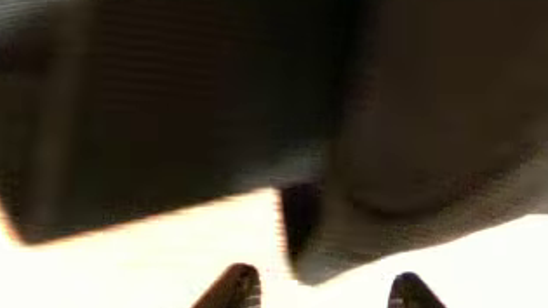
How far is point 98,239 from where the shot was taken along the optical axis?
0.193 m

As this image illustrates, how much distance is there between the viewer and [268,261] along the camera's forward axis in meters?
0.181

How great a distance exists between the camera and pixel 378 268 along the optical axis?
0.564ft

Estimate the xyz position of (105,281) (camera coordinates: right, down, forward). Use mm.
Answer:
(-58, 44, 208)

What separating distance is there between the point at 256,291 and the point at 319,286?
0.090m

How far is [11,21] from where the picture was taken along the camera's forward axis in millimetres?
141

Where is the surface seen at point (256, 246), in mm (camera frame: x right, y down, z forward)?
(-5, 28, 178)

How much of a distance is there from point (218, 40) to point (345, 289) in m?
0.094

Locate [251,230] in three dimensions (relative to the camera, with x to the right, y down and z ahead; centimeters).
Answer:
(-0.6, 2.2, 17.3)

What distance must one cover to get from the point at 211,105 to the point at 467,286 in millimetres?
94

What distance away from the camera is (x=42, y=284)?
218 mm

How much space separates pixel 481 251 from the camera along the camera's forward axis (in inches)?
6.17

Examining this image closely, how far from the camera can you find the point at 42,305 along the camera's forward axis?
0.747 ft

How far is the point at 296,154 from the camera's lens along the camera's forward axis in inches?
5.46

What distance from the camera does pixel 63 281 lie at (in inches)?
8.42
